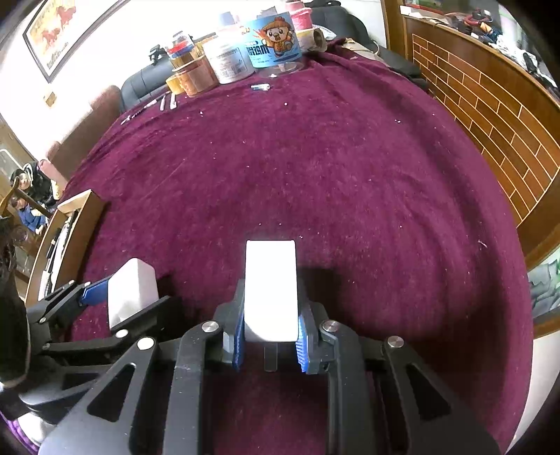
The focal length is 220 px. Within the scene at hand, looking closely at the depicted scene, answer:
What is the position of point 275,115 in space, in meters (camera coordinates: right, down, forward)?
(0.009, -0.144, 0.244)

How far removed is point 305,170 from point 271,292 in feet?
0.411

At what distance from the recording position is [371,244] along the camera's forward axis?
0.443 feet

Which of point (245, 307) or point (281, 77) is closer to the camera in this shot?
point (245, 307)

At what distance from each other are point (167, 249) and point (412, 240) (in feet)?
0.663

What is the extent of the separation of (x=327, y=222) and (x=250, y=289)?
0.085 m

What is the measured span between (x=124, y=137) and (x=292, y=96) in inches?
16.97

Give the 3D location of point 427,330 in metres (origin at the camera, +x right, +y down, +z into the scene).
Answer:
(0.097, 0.062, 0.095)

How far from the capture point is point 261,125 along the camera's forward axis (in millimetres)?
241

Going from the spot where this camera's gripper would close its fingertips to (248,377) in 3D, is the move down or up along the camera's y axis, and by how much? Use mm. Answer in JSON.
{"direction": "down", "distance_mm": 57}

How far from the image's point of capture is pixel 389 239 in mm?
132

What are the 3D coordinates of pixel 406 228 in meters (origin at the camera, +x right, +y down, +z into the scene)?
(0.098, -0.001, 0.131)

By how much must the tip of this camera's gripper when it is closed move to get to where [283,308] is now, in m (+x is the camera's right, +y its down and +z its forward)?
(0.005, -0.003, -0.041)

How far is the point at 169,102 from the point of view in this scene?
0.432 m

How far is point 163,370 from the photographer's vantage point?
62mm

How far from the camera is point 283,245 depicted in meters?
0.103

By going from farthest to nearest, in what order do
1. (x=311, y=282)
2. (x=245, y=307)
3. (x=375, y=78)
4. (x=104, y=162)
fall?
(x=104, y=162), (x=375, y=78), (x=311, y=282), (x=245, y=307)

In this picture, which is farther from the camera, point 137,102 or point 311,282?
point 137,102

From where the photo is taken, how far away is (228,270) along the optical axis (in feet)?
0.510

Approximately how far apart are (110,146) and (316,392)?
64.4 cm

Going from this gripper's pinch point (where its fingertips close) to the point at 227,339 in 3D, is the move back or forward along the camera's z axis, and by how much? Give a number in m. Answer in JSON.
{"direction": "back", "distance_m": 0.057}

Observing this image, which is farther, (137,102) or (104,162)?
(137,102)

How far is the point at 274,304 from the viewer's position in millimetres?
89

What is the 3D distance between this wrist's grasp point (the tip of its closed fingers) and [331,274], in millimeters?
40

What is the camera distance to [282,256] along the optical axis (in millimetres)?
100

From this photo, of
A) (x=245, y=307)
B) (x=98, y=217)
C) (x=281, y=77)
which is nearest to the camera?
(x=245, y=307)
